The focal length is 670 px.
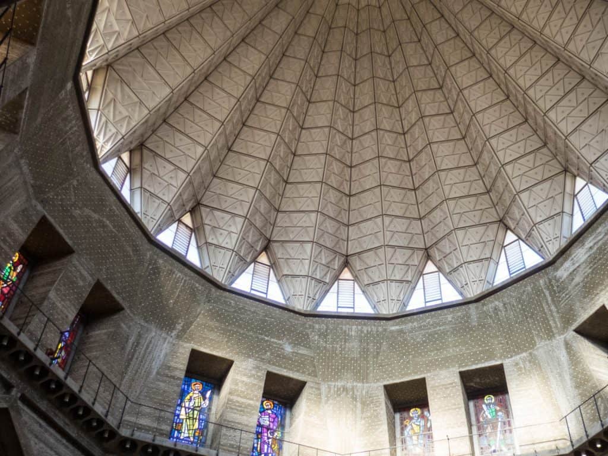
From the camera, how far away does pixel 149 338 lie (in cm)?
2375

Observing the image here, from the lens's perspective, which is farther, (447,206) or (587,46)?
(447,206)

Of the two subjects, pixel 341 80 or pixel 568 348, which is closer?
pixel 568 348

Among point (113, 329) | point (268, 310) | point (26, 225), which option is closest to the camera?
point (26, 225)

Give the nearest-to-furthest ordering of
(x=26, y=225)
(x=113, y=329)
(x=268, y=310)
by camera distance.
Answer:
(x=26, y=225), (x=113, y=329), (x=268, y=310)

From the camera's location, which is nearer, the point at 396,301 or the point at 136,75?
the point at 136,75

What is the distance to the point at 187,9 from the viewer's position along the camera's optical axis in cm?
2455

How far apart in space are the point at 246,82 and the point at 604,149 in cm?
1398

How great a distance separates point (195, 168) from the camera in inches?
1065

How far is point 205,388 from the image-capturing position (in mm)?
25453

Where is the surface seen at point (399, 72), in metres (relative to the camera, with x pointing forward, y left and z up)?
(29.38, -4.17, 6.82)

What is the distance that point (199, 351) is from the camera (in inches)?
979

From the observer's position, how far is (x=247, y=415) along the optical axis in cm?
2428

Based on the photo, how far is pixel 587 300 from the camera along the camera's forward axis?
23250 mm

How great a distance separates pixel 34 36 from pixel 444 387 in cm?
1817

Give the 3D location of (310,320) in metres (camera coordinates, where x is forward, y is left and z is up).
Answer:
(27.52, -0.28, -3.78)

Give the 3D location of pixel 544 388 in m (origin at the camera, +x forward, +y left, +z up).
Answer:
(23.33, -8.36, -5.58)

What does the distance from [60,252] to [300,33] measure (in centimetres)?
1383

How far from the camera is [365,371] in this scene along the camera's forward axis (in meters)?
26.5

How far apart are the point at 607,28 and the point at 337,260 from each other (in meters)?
14.2

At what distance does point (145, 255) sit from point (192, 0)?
9439mm

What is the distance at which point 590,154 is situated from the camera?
24688 mm

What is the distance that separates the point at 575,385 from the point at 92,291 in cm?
1649
